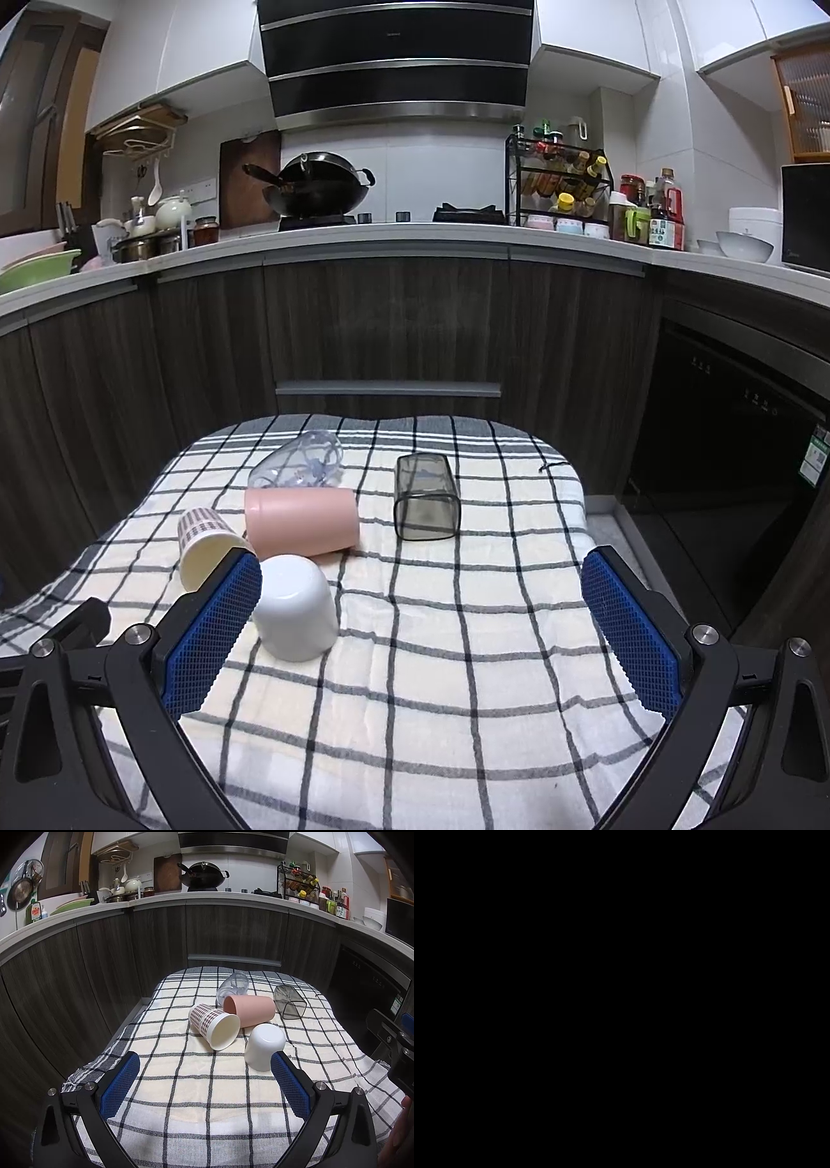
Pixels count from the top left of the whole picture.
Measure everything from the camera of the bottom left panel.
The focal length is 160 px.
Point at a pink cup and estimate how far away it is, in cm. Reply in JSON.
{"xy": [249, 1010], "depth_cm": 31.0}
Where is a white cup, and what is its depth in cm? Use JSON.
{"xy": [263, 1047], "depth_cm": 22.9}
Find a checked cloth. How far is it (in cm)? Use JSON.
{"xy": [181, 1077], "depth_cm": 24.2}
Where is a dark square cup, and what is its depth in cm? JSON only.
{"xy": [289, 1001], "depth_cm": 34.1}
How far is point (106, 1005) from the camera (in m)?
0.76
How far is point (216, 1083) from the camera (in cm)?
23.4
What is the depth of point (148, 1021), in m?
0.36
